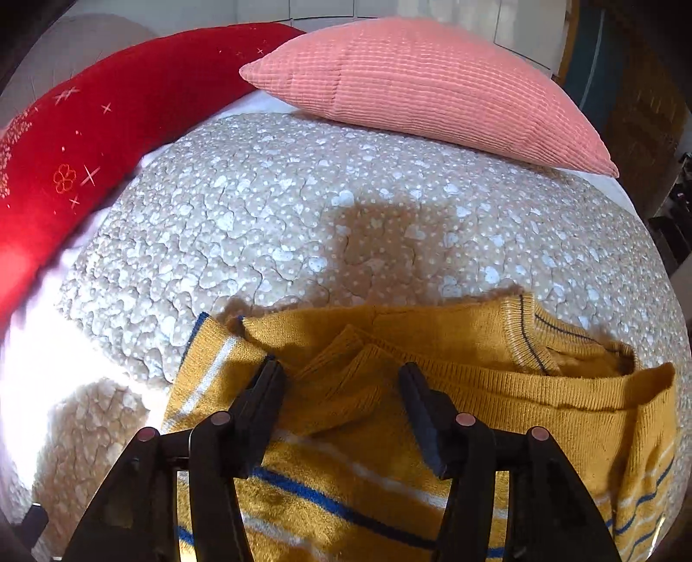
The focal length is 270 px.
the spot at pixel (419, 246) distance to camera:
17 centimeters
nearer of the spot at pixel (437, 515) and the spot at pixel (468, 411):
The spot at pixel (437, 515)
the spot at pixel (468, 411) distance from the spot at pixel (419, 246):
11 centimeters
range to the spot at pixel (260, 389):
9 centimeters
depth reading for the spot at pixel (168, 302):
15 centimeters
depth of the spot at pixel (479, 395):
11 centimeters
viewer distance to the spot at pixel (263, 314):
15 centimeters
